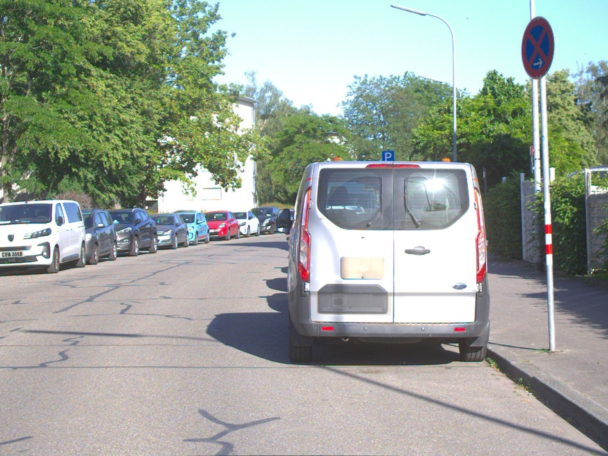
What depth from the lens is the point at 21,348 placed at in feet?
46.8

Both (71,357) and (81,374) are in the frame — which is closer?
(81,374)

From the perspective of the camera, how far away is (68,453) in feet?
26.9

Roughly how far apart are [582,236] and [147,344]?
1074cm

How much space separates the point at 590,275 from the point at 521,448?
1499 cm

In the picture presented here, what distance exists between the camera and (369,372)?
12148mm

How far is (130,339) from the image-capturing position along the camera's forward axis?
15170mm

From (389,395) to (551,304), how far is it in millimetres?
7665

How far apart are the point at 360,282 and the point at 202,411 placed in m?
2.64

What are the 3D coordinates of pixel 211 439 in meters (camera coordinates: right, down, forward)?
(-0.62, 1.40, 8.69)

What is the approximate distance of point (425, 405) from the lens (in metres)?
10.1

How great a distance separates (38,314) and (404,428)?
10.8m

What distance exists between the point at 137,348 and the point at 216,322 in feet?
9.99

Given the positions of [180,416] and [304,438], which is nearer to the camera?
[304,438]

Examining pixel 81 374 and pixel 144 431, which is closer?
pixel 144 431

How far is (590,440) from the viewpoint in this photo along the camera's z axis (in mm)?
8748

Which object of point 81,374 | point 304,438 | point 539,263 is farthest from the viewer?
point 539,263

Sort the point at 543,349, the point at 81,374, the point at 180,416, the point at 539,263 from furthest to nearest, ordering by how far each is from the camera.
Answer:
1. the point at 539,263
2. the point at 543,349
3. the point at 81,374
4. the point at 180,416

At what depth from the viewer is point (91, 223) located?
35.8 metres

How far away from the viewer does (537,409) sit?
32.9 feet

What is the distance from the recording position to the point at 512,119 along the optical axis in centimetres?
5148

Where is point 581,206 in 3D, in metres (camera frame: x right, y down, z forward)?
(4.91, -0.38, 23.13)

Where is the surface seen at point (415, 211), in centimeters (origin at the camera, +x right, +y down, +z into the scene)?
(104, -16, 1211)
